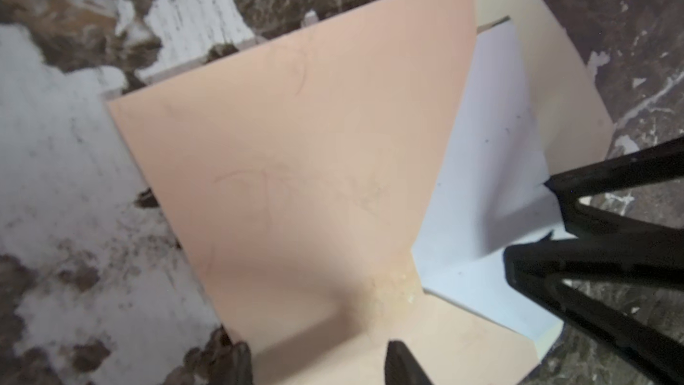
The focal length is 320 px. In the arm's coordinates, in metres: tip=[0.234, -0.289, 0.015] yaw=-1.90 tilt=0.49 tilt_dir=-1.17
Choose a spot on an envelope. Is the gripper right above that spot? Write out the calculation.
Envelope: at (288, 146)
Going straight down, the gripper lands at: (303, 341)
Gap right in the picture ≈ -0.005 m
Gap up in the picture ≈ 0.058 m
Picture right, in the arm's axes = (cos(yaw), sin(yaw)) = (cos(-1.90), sin(-1.90)) = (-0.323, -0.946)
Picture up, in the arm's axes = (-sin(yaw), cos(yaw)) = (0.946, -0.323)
Move = gap right * picture right + gap up * picture up = -0.005 * (-0.323, -0.946) + 0.058 * (0.946, -0.323) = (0.056, -0.014) m
Goal = tip + move = (0.234, -0.289) + (0.056, -0.014) = (0.290, -0.303) m
Length of the move = sqrt(0.056^2 + (-0.014)^2) = 0.058 m
Lined up (within 0.02 m)? 0.058 >= 0.02, so no
